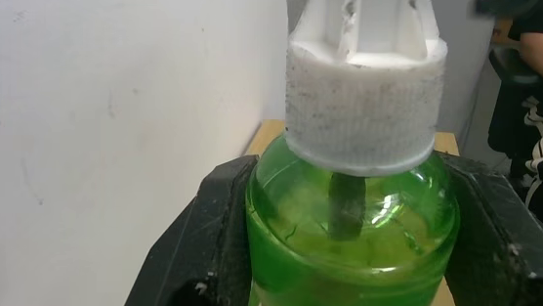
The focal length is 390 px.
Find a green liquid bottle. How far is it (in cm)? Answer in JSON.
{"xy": [352, 251], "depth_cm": 6.6}
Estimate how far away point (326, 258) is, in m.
0.07
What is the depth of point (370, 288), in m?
0.07
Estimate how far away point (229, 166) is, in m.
0.08
